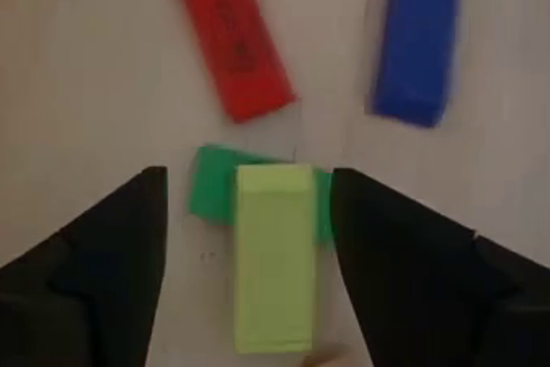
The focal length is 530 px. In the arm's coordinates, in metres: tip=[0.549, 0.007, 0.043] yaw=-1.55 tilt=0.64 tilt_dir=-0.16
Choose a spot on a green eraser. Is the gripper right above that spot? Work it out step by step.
Green eraser: at (275, 185)
Where the gripper would land: (234, 212)
Offset right in the picture: about 0.011 m
Offset up in the picture: about 0.007 m
Picture right, in the arm's axes = (cos(yaw), sin(yaw)) = (cos(-1.55), sin(-1.55)) = (0.021, -1.000)
Picture up, in the arm's axes = (-sin(yaw), cos(yaw)) = (1.000, 0.021)
Move = offset right * picture right + offset up * picture up = 0.011 * (0.021, -1.000) + 0.007 * (1.000, 0.021) = (0.007, -0.011) m
Goal = tip + move = (0.549, 0.007) + (0.007, -0.011) = (0.556, -0.004) m
Distance to move = sqrt(0.007^2 + (-0.011)^2) = 0.013 m
Lined up (within 0.02 m)? 0.013 < 0.02, so yes
